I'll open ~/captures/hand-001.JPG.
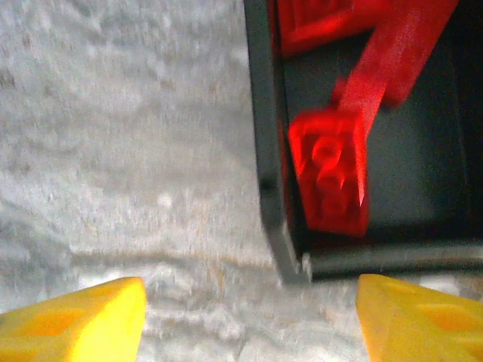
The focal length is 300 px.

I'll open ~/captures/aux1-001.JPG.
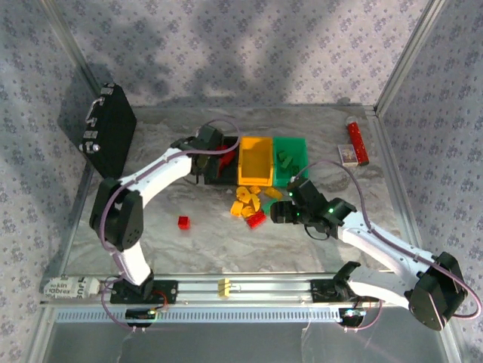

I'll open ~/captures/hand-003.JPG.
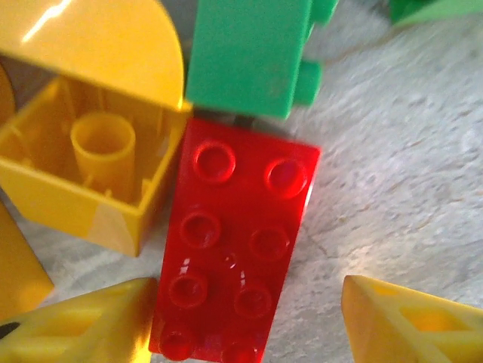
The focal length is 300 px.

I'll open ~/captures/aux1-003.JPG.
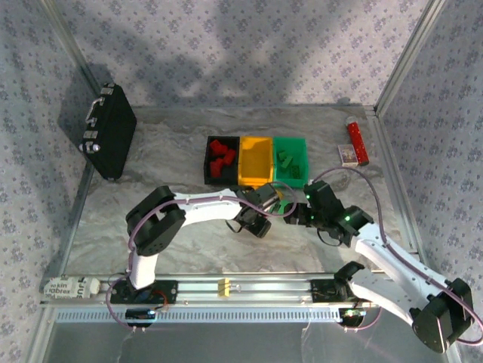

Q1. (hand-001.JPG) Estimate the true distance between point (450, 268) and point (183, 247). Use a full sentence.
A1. Measured point to point, point (450, 268) and point (183, 247) are 15.5 cm apart.

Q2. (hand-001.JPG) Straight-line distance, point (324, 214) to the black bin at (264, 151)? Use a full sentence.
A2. Measured in 3D, the distance from point (324, 214) to the black bin at (264, 151) is 6.8 cm.

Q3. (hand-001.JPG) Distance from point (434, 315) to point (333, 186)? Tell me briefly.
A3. Point (333, 186) and point (434, 315) sit about 8.7 cm from each other.

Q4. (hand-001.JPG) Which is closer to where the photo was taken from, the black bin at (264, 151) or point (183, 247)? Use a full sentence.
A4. Comparing the black bin at (264, 151) and point (183, 247), the smaller distance from the camera belongs to the black bin at (264, 151).

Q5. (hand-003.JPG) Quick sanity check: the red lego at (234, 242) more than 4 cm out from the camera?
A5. Yes

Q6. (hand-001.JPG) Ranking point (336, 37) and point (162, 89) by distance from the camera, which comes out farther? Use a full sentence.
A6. As for point (336, 37) and point (162, 89), the farther away is point (162, 89).

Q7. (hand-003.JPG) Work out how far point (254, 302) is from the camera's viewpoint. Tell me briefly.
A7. Point (254, 302) is at a depth of 7.5 cm.

